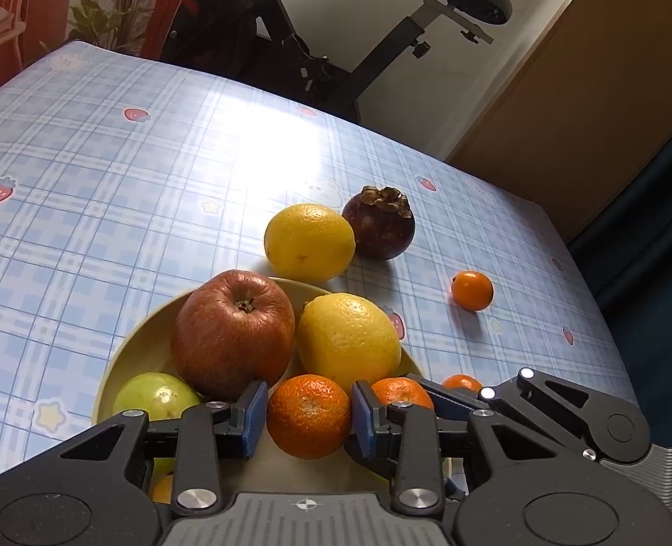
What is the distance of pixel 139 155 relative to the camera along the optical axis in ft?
0.862

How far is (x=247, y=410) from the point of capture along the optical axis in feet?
0.326

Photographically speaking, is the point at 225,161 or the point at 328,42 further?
the point at 328,42

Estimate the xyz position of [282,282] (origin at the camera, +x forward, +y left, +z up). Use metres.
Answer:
(0.210, 0.030, -0.005)

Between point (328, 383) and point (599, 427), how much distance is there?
0.131m

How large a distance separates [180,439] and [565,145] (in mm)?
737

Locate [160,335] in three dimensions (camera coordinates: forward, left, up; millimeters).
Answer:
(167, 85, -30)

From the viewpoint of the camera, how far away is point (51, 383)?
140mm

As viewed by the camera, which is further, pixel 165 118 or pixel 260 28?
pixel 260 28

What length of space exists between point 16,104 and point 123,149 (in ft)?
0.476

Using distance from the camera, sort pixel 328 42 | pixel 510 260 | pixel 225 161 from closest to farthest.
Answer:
pixel 225 161, pixel 510 260, pixel 328 42

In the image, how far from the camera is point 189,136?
304 millimetres

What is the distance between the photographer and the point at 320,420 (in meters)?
0.123

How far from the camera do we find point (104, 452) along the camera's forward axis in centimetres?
6.9

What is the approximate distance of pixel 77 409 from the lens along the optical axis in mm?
140

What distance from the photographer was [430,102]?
3.743ft

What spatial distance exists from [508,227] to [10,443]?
57.5cm

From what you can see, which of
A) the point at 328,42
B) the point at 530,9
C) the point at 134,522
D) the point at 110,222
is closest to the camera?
the point at 134,522

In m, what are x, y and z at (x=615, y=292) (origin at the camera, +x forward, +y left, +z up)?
(0.571, -0.534, -0.026)

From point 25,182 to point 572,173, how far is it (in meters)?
0.799

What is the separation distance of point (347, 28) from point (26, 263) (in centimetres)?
121.7

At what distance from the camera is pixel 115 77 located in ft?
1.048

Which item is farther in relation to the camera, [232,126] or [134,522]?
[232,126]
